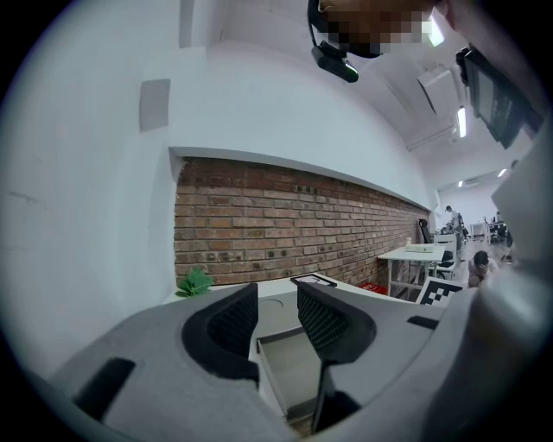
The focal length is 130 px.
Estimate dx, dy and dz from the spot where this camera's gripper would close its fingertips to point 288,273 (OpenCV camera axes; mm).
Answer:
(62, 264, 627)

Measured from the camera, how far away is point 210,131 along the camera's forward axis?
1.724ft

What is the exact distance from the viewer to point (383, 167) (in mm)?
1126

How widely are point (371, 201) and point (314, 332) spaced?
4.814 ft

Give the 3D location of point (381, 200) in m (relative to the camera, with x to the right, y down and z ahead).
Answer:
(1.213, -0.221, 1.259)

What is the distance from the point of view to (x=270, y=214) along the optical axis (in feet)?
2.47

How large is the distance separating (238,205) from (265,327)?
0.58m

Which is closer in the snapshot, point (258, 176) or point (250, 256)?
point (250, 256)

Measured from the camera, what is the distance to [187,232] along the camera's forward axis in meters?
0.57

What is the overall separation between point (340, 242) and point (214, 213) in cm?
88.0

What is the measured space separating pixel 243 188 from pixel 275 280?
545 mm

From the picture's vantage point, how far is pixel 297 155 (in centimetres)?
69.3

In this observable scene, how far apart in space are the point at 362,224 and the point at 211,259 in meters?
1.20

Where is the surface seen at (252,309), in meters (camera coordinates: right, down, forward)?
(-0.018, 0.069, 0.088)

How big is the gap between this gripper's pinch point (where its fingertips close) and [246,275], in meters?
0.61

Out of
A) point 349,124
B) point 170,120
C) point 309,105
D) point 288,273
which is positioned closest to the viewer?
point 170,120

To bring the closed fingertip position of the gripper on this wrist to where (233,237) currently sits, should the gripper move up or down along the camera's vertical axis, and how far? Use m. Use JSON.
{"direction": "down", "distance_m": 0.041}

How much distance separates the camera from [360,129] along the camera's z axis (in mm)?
1057

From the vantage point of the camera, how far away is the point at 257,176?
753mm

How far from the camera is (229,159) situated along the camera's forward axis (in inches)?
27.59

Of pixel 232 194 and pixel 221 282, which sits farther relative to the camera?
pixel 232 194

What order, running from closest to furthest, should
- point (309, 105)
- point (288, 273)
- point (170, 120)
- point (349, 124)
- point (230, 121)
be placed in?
point (170, 120), point (230, 121), point (288, 273), point (309, 105), point (349, 124)

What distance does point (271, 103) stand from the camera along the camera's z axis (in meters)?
0.68

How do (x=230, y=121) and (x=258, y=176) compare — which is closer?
(x=230, y=121)

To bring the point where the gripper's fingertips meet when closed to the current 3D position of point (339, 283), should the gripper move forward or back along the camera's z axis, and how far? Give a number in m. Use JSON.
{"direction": "forward", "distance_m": 0.454}

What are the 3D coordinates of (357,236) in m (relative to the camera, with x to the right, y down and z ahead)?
(0.689, 0.147, 1.003)

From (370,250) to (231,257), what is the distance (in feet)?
3.92
